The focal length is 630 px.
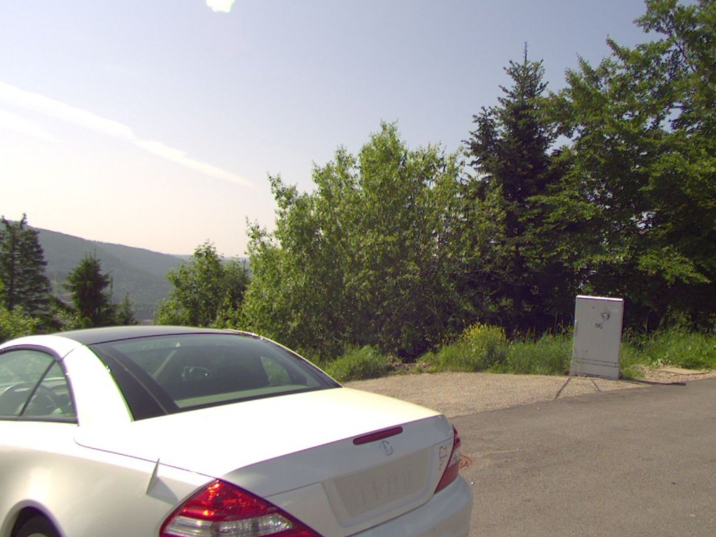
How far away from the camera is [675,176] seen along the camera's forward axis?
14.9 meters

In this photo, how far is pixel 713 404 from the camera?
801cm

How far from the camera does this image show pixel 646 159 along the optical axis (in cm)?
1483

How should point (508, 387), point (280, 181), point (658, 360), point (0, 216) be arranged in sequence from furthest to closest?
point (0, 216) > point (280, 181) > point (658, 360) > point (508, 387)

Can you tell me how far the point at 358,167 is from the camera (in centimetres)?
1641

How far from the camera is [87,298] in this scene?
33.4m

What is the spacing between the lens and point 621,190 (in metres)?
17.1

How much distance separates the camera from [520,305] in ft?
61.0

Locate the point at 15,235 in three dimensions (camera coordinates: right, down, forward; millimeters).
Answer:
(-30241, -2745, 56733)

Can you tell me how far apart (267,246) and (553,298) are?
8.40 metres

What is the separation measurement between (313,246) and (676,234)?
33.5ft

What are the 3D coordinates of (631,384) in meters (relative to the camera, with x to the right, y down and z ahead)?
(4.28, 1.74, 9.67)

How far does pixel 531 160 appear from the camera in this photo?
17.8 metres

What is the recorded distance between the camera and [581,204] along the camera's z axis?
1561 cm

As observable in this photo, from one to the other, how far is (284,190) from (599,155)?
922 cm

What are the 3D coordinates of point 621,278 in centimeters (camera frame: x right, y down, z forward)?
(776, 27, 1830)

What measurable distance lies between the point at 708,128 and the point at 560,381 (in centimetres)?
972

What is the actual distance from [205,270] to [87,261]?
863 cm

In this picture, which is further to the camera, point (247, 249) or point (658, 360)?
point (247, 249)

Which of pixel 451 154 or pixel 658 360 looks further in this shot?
pixel 451 154

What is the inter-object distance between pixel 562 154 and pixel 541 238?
2083 mm

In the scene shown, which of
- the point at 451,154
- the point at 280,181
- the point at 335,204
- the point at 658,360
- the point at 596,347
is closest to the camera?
the point at 596,347

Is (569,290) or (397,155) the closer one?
(397,155)
